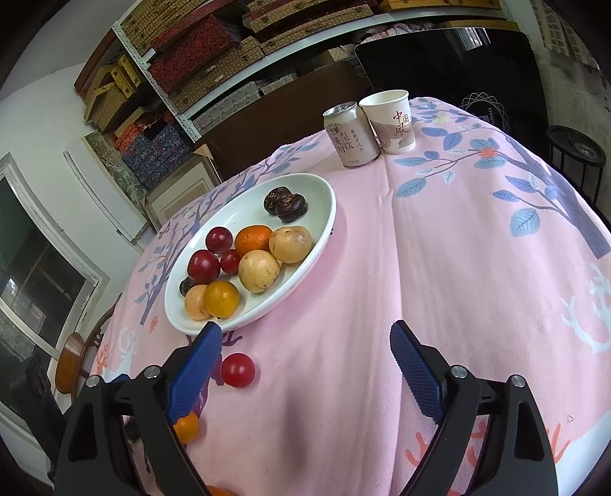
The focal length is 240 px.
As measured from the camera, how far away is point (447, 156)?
234 mm

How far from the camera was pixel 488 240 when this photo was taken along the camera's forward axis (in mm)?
146

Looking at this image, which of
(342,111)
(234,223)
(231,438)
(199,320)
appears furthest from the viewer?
(234,223)

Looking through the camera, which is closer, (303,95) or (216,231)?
(216,231)

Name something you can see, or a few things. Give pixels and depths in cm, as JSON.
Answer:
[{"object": "paper cup", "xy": [391, 122], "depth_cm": 26.0}, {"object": "pink tablecloth", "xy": [458, 248], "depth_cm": 16.0}, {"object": "drink can", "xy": [349, 136], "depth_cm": 29.2}, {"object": "white plate", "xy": [321, 191], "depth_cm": 27.3}, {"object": "red cherry tomato", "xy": [238, 370], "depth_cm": 16.8}]

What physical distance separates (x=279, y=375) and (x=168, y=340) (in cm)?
19.6

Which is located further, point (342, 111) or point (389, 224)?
point (342, 111)

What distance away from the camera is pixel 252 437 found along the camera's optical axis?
0.143 meters

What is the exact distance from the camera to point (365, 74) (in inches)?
30.80

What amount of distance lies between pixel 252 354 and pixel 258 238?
4.66 inches

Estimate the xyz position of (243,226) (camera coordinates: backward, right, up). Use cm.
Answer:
(-35.8, -10.1, 5.3)

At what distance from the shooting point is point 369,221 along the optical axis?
0.784ft

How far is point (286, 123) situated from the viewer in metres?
0.978

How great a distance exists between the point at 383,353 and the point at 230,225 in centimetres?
31.5

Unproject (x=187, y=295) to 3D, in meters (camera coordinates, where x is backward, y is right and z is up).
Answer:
(-0.243, -0.138, -0.040)

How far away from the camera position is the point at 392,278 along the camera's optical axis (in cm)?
18.1

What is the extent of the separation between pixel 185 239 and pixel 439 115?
0.561 meters

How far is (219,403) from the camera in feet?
0.580
